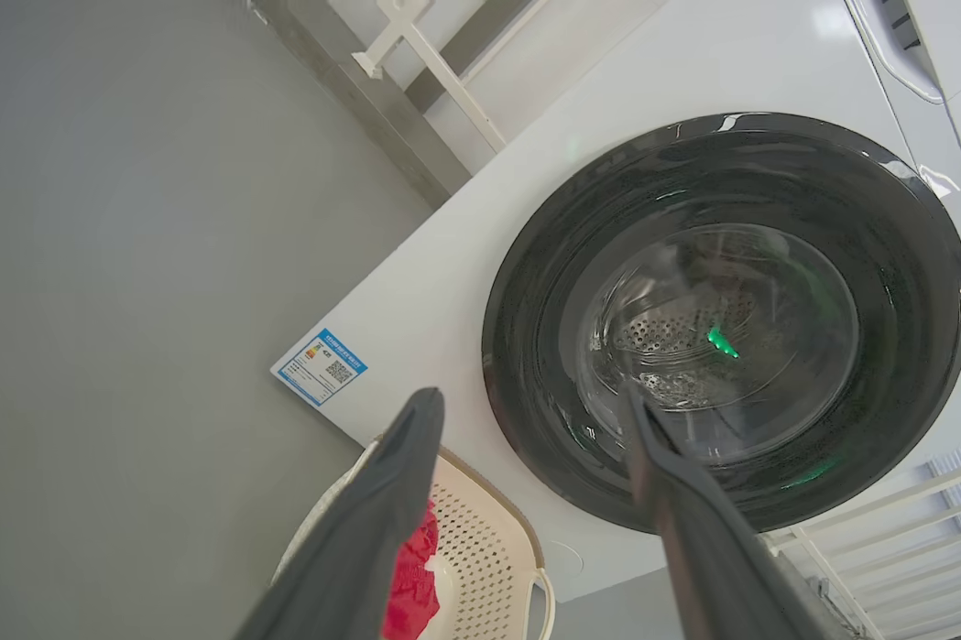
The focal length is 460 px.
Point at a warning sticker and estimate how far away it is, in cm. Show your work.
Position in the image: (322, 369)
Opposite edges: (303, 348), (339, 388)
Apparent span = sqrt((339 - 303)^2 + (388 - 348)^2) = 54 px
Actual span ≈ 6.3 cm
Depth = focal length * actual span / apparent span = 460 * 6.3 / 54 = 53.7 cm
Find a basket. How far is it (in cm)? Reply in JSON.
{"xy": [489, 559], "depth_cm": 61.2}
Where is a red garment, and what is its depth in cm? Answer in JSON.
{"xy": [411, 607], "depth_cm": 45.6}
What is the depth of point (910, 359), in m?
0.419
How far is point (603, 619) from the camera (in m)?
0.842
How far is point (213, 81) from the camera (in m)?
0.781
